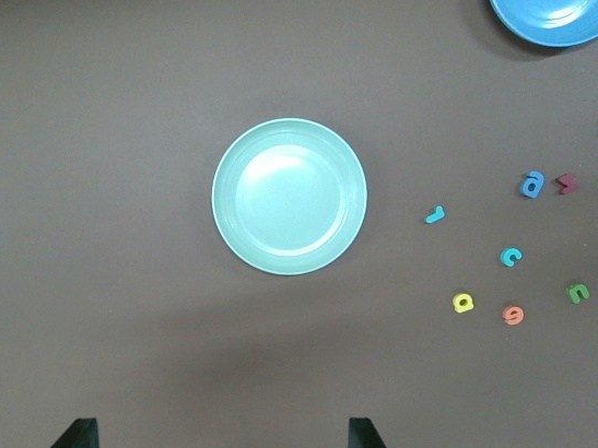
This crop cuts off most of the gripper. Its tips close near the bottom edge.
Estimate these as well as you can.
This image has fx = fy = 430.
Q1. Left or right of the gripper: the green plate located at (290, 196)?
A1. right

Q2. How far does the arm still need to advance before the fingertips are even with the green plate (cm)?
A2. 40.3 cm

